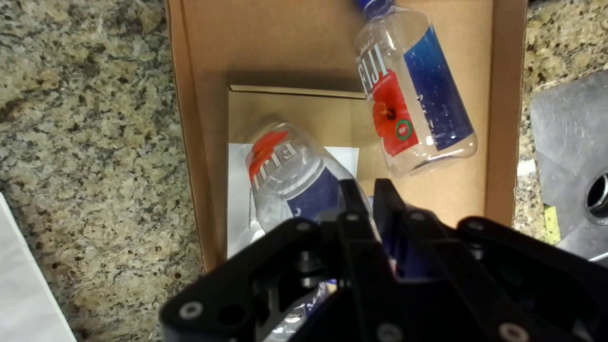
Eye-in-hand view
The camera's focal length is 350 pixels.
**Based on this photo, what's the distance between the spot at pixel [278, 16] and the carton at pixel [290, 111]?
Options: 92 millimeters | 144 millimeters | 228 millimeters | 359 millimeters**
92 millimeters

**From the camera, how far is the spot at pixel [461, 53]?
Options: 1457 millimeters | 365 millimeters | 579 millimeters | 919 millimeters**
365 millimeters

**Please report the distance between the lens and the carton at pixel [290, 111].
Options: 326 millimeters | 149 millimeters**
326 millimeters

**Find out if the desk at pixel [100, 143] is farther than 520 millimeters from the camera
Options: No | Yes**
No

